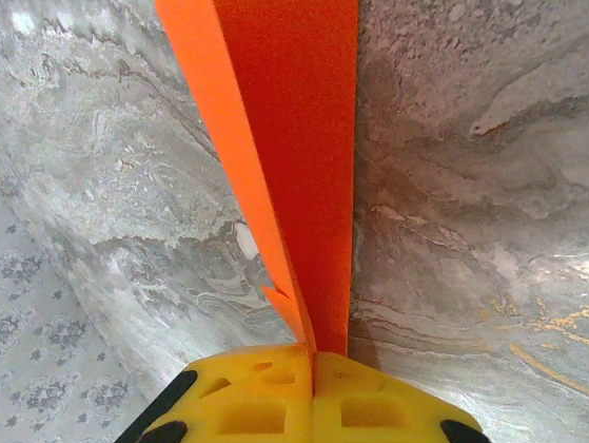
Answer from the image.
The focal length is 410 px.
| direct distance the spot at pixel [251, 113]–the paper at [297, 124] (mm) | 12 |
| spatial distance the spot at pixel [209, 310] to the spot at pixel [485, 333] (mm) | 175 |
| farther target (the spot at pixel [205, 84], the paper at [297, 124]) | spot at pixel [205, 84] |
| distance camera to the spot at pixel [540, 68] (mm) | 72 |
